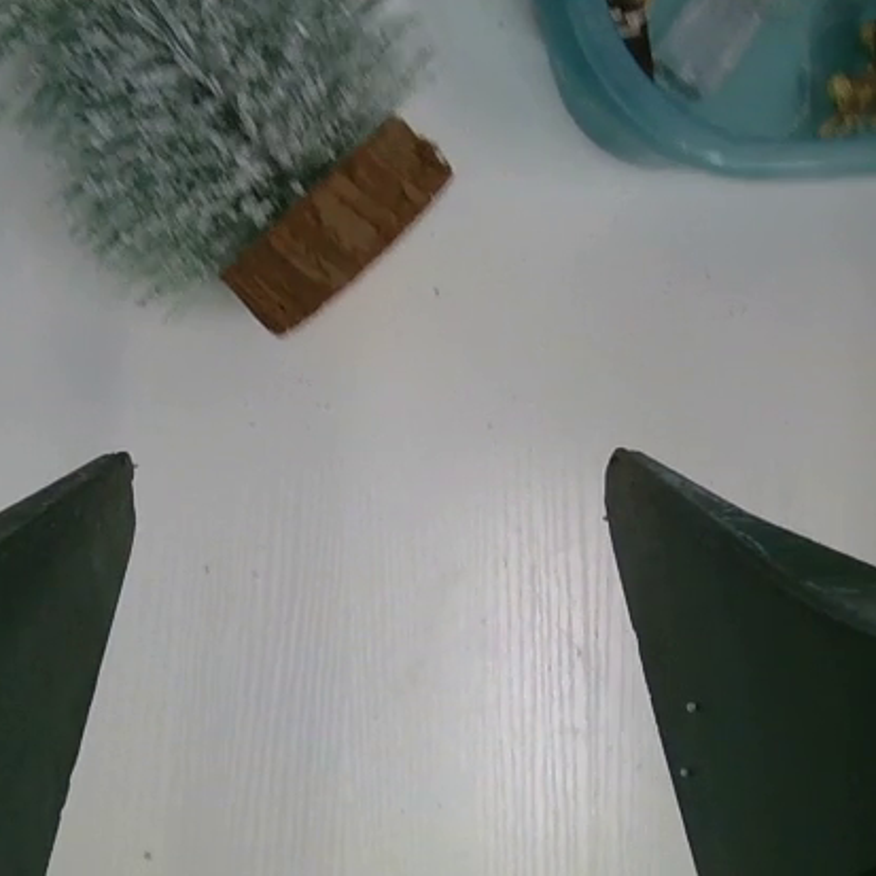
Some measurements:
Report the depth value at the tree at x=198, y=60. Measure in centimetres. Around 29.3 centimetres.
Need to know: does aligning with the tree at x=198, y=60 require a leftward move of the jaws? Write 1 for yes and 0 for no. 1
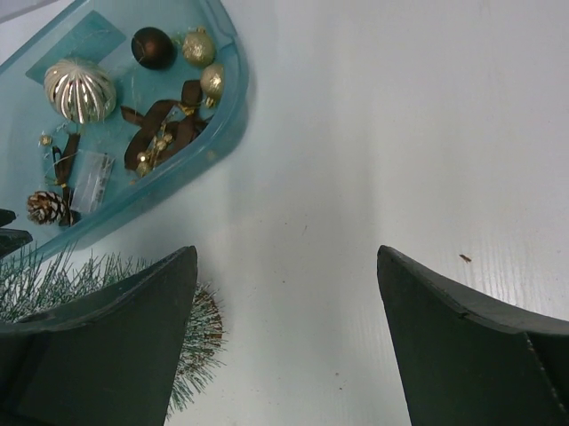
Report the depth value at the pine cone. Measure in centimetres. Around 43.3 centimetres.
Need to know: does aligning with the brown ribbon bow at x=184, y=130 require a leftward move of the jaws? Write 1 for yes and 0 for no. 1
